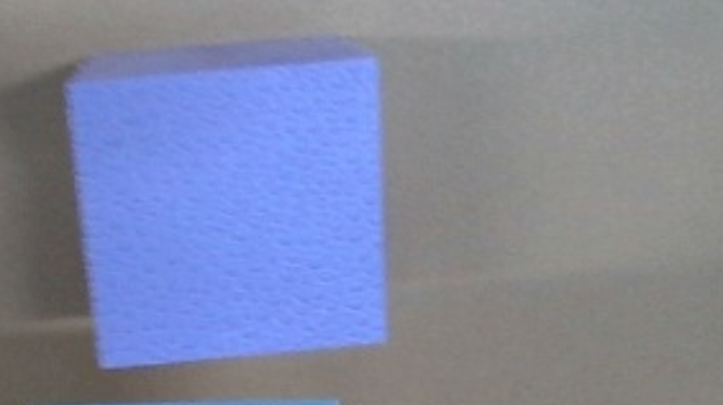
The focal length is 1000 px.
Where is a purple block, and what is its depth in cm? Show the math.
Location: (224, 160)
Opposite edges: (79, 214), (381, 186)
Span in pixels = sqrt((381 - 79)**2 + (214 - 186)**2) = 303 px
Physical span ~ 5.9 cm
Depth = focal length * physical span / span in pixels = 1000 * 5.9 / 303 = 19.5 cm
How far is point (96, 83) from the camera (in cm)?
18.6
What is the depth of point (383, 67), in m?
0.247
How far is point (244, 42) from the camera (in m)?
0.243
